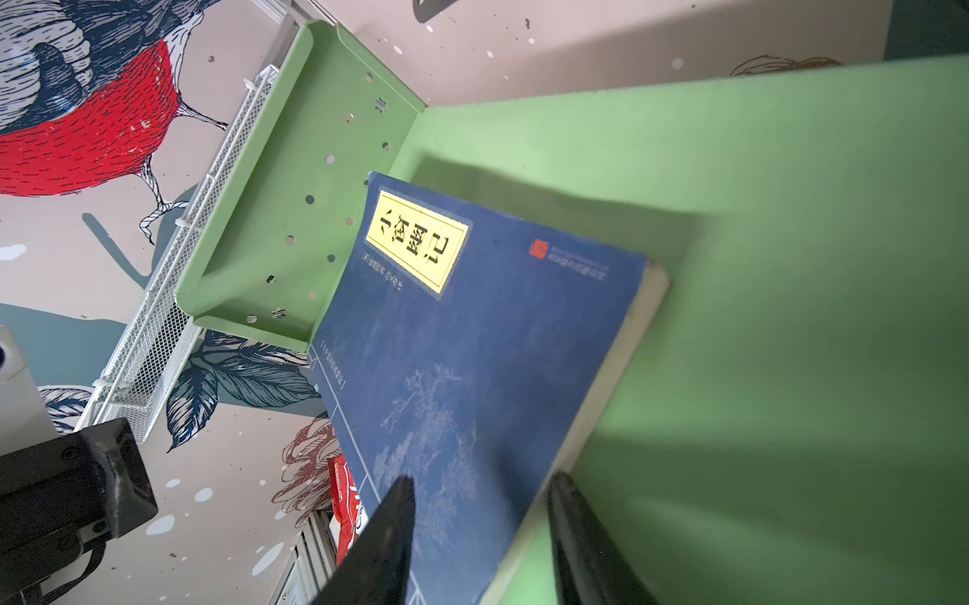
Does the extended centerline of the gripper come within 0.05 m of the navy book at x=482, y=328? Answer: yes
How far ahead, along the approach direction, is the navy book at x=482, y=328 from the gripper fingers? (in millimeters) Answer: Estimated 46 mm.
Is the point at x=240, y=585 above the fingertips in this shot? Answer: No.
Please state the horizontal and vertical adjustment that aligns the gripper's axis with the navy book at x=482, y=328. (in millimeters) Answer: Go 1 mm left and 22 mm up.
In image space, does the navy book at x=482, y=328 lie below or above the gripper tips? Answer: The navy book at x=482, y=328 appears above the gripper tips in the image.
